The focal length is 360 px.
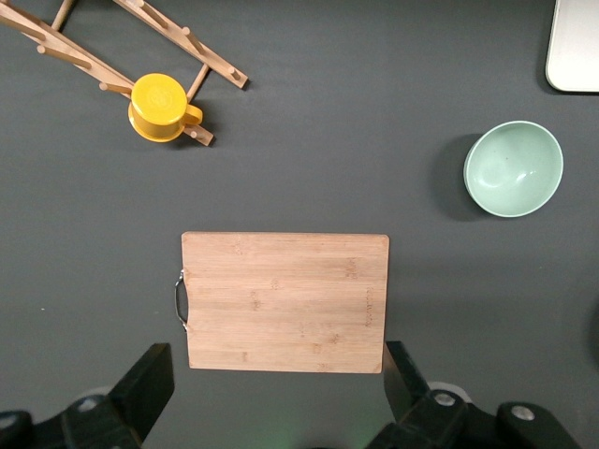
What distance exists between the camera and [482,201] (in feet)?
1.782

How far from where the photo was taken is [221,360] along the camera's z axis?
0.621 metres

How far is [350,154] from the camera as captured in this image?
0.562m

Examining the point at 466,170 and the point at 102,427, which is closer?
the point at 102,427

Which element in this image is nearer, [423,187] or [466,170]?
[466,170]

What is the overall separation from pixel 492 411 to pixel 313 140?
56.1cm

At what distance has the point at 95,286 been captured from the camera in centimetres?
61.3

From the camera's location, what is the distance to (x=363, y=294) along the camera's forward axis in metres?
0.588

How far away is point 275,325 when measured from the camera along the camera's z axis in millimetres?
604

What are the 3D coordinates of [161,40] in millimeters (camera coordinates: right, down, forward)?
(-211, -282, 539)

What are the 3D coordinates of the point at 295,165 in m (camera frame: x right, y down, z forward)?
(-0.011, -0.099, 0.567)

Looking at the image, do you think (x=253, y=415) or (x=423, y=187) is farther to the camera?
(x=253, y=415)

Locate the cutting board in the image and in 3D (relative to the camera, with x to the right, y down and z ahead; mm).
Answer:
(285,302), at (-27, 122, 596)

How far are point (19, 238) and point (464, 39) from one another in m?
0.774

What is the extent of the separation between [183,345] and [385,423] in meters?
0.381

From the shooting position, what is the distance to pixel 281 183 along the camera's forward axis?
0.573 metres

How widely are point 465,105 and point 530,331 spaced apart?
0.389 m

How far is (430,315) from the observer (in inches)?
23.78
